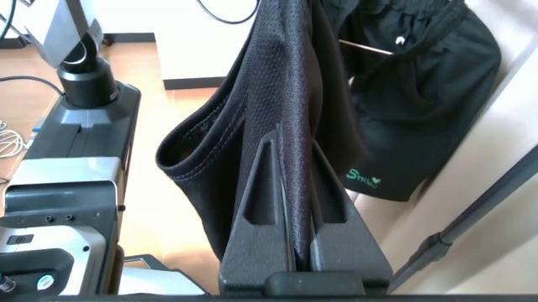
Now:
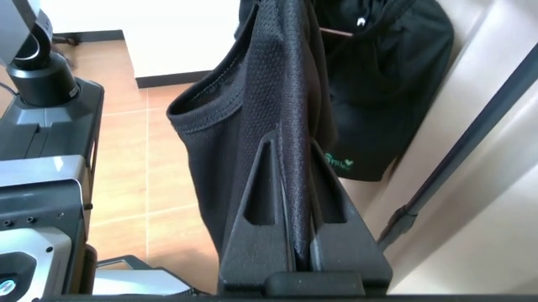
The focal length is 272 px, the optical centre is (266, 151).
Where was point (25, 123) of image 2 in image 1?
[69, 123]
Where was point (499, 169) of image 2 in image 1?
out of view
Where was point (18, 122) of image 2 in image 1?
[62, 121]
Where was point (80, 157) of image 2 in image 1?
[117, 159]
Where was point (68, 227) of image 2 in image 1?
[103, 227]
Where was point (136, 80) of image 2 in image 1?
[163, 81]
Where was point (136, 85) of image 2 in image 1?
[163, 86]
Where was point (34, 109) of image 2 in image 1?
[78, 110]
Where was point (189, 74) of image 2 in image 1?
[215, 79]
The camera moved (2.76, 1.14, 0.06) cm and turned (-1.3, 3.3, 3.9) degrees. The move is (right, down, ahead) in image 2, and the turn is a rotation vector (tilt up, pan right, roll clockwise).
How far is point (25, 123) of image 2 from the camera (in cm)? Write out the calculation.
In image 1: (69, 123)
Lens distortion: small
With the camera's turn undone = (69, 123) rotated by (1.3, -3.3, -3.9) degrees = (42, 130)
Disparity in x = 42 − 25 = 17 px
Pixels from centre = 42 − 266 = -224 px
Depth = (focal length × move right − pixels from centre × move ahead) ÷ disparity = (272 × 2.76 − (-224) × 0.06) ÷ 17 = (750.72 − (-13.44)) ÷ 17 = 764.16 ÷ 17 = 45.0 cm
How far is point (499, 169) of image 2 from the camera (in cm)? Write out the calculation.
In image 1: out of view, so can't triangulate
Estimated depth ≈ 43.5 cm
